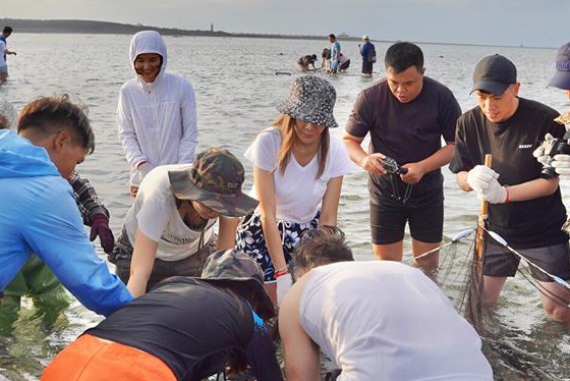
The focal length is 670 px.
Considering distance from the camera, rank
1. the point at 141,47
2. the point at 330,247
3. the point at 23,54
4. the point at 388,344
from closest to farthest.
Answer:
the point at 388,344, the point at 330,247, the point at 141,47, the point at 23,54

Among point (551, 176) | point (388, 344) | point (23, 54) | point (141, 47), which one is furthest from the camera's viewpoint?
point (23, 54)

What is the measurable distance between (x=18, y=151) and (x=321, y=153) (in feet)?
6.88

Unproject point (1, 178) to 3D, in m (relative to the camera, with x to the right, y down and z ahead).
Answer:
(-0.93, -0.04, 2.27)

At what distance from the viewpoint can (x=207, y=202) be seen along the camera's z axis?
3.24 meters

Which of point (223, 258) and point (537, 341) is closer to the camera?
point (223, 258)

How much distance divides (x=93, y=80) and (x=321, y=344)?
26040 millimetres

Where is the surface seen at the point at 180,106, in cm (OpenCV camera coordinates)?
(-77, -63, 502)

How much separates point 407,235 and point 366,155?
9.13ft

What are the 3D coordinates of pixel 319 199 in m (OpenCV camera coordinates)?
(0.22, 0.05, 4.21)

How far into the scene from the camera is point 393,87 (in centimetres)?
443

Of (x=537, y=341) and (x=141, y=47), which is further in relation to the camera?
(x=141, y=47)

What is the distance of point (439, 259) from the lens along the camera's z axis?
13.5 ft

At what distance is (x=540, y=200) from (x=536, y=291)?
61cm

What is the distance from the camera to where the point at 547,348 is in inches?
156

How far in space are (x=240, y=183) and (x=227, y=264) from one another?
0.48m

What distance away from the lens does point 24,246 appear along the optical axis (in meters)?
2.37

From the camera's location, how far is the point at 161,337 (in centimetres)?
239

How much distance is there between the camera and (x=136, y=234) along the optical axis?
3.71m

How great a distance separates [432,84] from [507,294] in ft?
5.02

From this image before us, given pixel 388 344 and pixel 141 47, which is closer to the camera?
pixel 388 344

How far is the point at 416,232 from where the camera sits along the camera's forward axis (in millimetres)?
4797

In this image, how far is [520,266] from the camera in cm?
385
